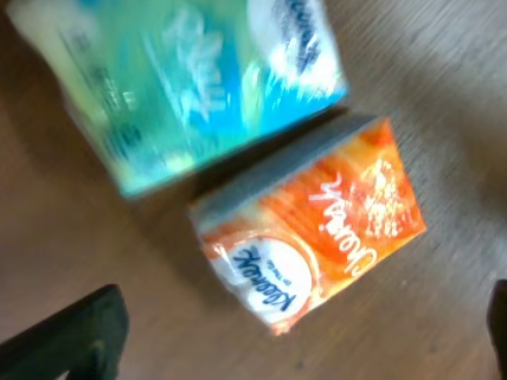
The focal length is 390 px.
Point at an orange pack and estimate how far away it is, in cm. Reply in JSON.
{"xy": [297, 239], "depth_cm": 12.6}
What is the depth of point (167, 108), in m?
0.10
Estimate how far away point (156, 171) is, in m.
0.10
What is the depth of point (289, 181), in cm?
12.4
